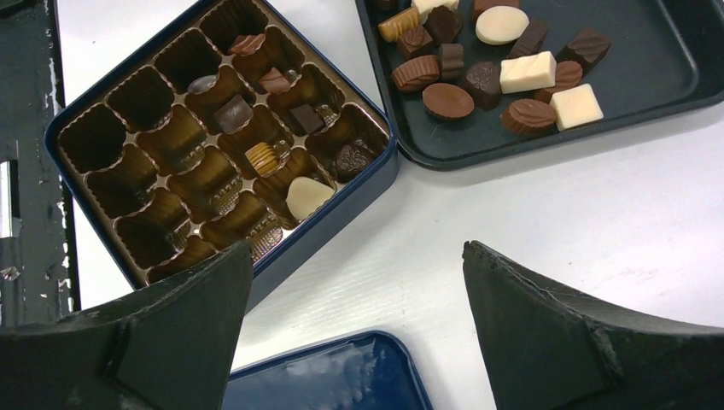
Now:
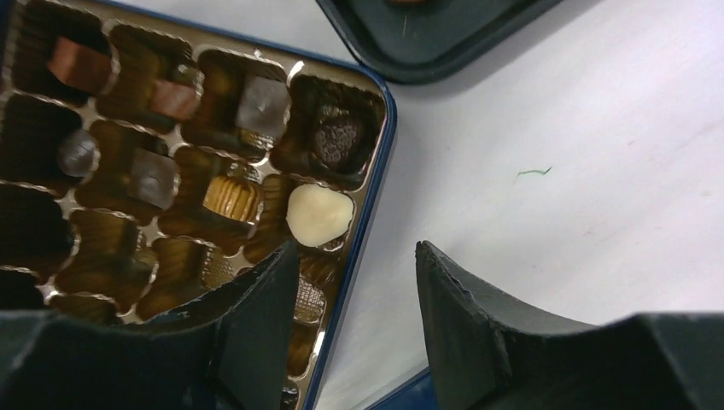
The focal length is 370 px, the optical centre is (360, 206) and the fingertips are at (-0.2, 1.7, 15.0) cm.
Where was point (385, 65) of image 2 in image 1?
[410, 148]
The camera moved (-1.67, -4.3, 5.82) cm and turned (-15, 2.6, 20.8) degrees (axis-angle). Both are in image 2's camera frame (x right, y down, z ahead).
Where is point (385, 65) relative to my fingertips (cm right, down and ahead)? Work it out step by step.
Match in image 1: (410, 148)
Lens distortion: small
Corrected for the turn = (410, 148) rotated by (15, -2.6, -20.8) degrees = (353, 32)
Disparity in y = 32 - 65 = -33 px
Pixels from centre = 32 - 206 = -174 px
Depth = (focal length * move down - pixels from centre * move ahead) / disparity = (370 * (-4.3) - (-174) * 5.82) / (-33) = (-1591 - (-1012.68)) / (-33) = -578.32 / (-33) = 17.5 cm
Right of the camera = (x - centre x) * depth / focal length = (385 - 360) * 17.5 / 370 = 1.2 cm
Down from the camera = (y - centre y) * depth / focal length = (65 - 206) * 17.5 / 370 = -6.7 cm
From the fingertips = (right, down, depth) - fingertips = (1.2, -6.7, 17.5) - (-0.2, 1.7, 15.0) = (1.4, -8.4, 2.5) cm
Would closing now pinch that exact spot? no
